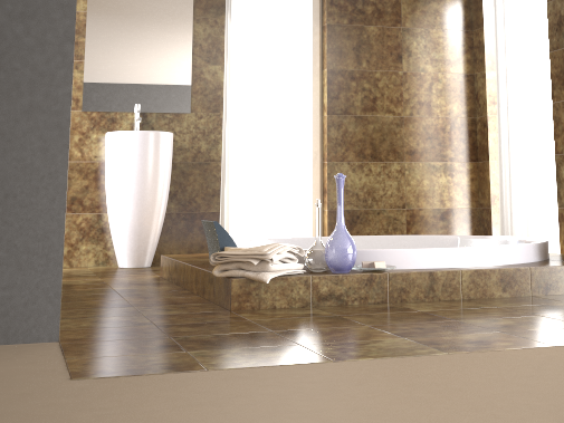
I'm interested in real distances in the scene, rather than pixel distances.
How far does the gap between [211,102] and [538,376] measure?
5.08m

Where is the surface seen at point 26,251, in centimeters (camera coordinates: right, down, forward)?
(-80, 11, 321)

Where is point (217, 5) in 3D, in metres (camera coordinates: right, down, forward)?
(-0.50, -1.54, 7.23)

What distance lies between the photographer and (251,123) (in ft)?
23.8

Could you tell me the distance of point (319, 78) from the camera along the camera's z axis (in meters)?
7.57

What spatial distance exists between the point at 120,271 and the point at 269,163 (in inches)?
57.0

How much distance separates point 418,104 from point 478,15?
897 mm

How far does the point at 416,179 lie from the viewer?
765 centimetres

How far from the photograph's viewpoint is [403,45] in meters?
7.62

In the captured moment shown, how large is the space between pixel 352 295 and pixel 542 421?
220 centimetres

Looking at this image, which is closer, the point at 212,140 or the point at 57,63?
the point at 57,63

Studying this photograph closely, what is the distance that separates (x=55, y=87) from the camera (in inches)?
127

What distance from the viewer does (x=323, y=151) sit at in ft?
24.8

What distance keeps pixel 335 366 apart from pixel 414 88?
5252 millimetres

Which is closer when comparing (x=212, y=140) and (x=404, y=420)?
(x=404, y=420)

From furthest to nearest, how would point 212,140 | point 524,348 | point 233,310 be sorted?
1. point 212,140
2. point 233,310
3. point 524,348

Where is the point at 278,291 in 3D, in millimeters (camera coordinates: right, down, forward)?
(-9, 309, 4062)

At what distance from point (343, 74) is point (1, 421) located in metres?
5.67

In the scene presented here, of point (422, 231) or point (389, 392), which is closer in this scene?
point (389, 392)

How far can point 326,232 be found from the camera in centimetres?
749

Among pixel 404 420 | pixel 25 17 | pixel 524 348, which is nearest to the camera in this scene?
pixel 404 420

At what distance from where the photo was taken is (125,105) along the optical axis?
278 inches

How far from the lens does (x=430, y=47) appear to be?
7675 millimetres
